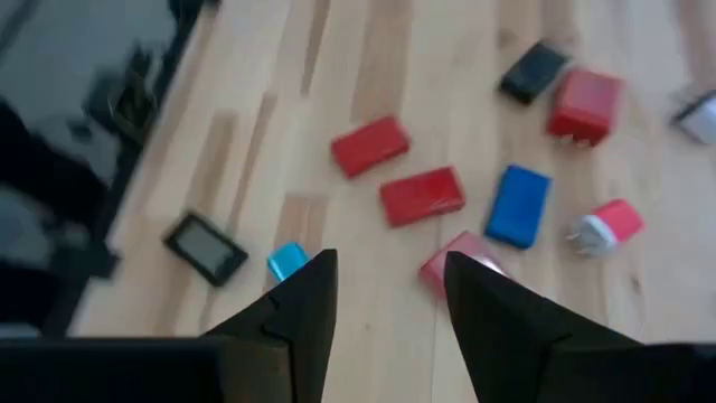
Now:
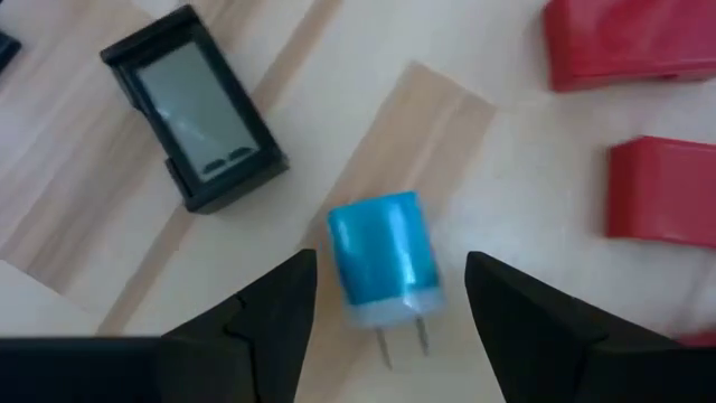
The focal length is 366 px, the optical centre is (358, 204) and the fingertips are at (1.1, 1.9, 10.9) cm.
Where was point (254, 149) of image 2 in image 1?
[230, 253]
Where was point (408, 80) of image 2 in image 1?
[286, 200]
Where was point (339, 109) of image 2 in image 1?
[262, 223]
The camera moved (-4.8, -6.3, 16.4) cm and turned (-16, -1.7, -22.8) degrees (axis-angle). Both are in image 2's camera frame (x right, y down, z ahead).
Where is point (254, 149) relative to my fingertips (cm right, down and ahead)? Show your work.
Match in image 1: (230, 253)
Lens distortion: small
With the camera's turn undone = (230, 253) rotated by (16, 1.7, 22.8) degrees = (251, 101)
Disparity in y = 101 - 149 = -48 px
Pixels from centre = 101 - 204 = -103 px
Depth = (focal length * move down - pixels from centre * move ahead) / disparity = (366 * (-6.3) - (-103) * 16.4) / (-48) = (-2305.8 - (-1689.2)) / (-48) = -616.6 / (-48) = 12.8 cm
Right of the camera = (x - centre x) * depth / focal length = (254 - 358) * 12.8 / 366 = -3.6 cm
Down from the camera = (y - centre y) * depth / focal length = (149 - 204) * 12.8 / 366 = -1.9 cm
Offset = (right, down, depth) - fingertips = (-3.6, -1.9, 12.8) - (1.1, 1.9, 10.9) = (-4.7, -3.8, 1.9) cm
Between the fingers? no
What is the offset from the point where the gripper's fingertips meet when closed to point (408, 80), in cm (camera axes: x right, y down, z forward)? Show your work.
Match in image 1: (286, 200)
Lens distortion: small
With the camera's turn undone = (286, 200) rotated by (16, 1.7, 22.8) degrees = (322, 70)
Disparity in x = 322 - 408 = -86 px
Pixels from centre = 322 - 358 = -36 px
Depth = (focal length * move right - pixels from centre * move ahead) / disparity = (366 * (-4.8) - (-36) * 16.4) / (-86) = (-1756.8 - (-590.4)) / (-86) = -1166.4 / (-86) = 13.6 cm
Right of the camera = (x - centre x) * depth / focal length = (408 - 358) * 13.6 / 366 = 1.9 cm
Down from the camera = (y - centre y) * depth / focal length = (80 - 204) * 13.6 / 366 = -4.6 cm
Offset = (right, down, depth) - fingertips = (1.9, -4.6, 13.6) - (1.1, 1.9, 10.9) = (0.8, -6.5, 2.7) cm
Between the fingers? no
